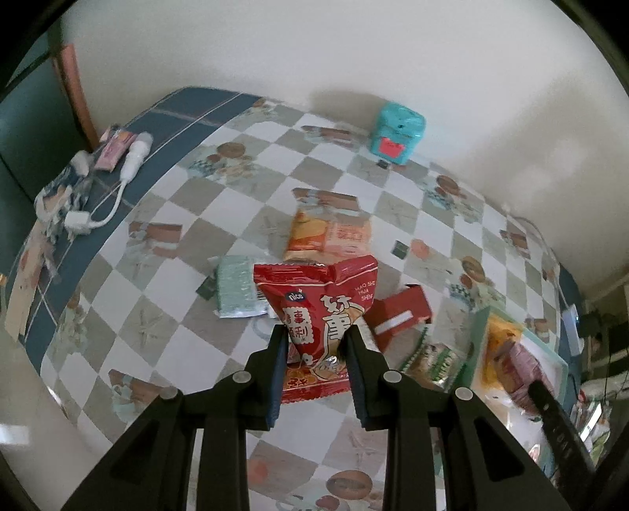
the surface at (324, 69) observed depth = 13.6 in
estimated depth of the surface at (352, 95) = 14.7 in
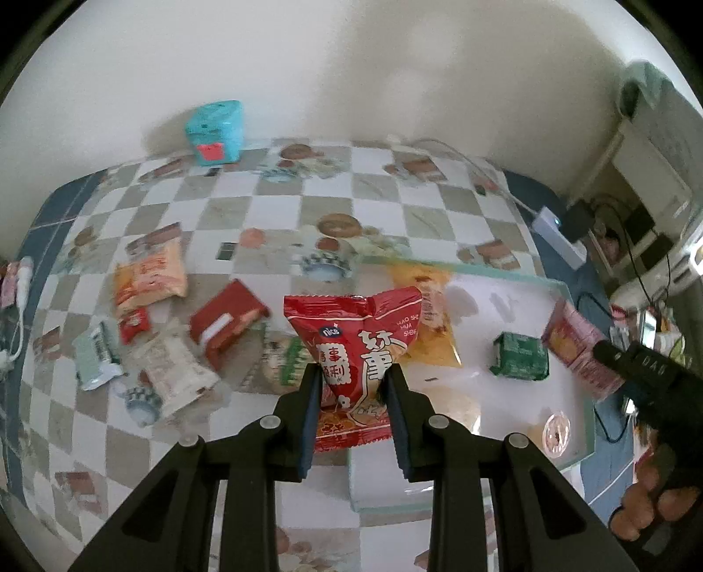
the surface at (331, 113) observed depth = 14.3 in
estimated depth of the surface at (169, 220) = 11.7 in
